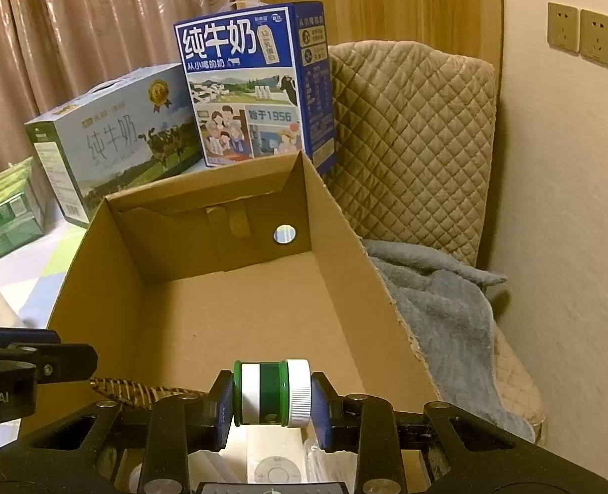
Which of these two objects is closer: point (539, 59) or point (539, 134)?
point (539, 59)

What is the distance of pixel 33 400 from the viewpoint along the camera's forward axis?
103 mm

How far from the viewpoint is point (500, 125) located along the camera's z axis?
0.751 meters

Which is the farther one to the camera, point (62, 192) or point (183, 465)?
point (62, 192)

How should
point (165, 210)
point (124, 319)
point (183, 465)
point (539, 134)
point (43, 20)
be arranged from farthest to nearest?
point (43, 20), point (539, 134), point (165, 210), point (124, 319), point (183, 465)

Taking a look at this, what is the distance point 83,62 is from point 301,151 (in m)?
1.367

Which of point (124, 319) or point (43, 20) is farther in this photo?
point (43, 20)

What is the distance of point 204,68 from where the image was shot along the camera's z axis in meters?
0.545

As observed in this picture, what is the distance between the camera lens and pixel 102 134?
498 millimetres

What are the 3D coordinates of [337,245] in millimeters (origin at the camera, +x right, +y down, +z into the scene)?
(27, -2, 303)

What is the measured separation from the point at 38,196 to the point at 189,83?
369mm

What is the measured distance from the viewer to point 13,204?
49.8 centimetres

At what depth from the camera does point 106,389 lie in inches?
8.90

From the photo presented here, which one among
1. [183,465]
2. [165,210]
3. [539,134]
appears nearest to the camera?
[183,465]

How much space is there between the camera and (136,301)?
1.240 ft

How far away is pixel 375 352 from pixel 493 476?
0.195m

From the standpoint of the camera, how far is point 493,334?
2.048 ft

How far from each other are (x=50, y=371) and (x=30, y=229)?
1.825ft

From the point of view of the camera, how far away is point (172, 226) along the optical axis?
0.385 meters

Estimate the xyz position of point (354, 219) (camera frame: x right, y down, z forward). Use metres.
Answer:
(0.101, -0.057, 0.742)

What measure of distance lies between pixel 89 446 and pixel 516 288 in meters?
0.925

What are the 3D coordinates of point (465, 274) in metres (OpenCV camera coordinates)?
(0.347, 0.051, 0.746)

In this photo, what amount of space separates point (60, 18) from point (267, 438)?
63.05 inches
